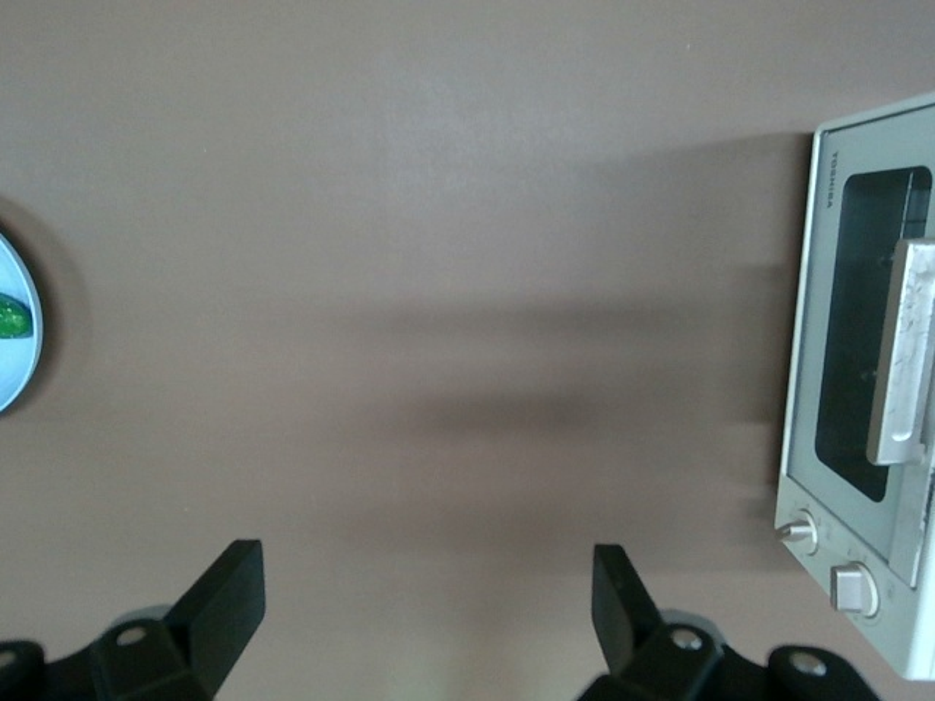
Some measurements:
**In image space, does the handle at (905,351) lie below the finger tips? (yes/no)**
no

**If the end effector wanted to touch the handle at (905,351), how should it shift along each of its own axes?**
right 25.7 cm / up 3.2 cm / forward 17.2 cm

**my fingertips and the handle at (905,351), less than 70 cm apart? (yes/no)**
yes

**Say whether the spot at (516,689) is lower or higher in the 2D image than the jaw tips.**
lower

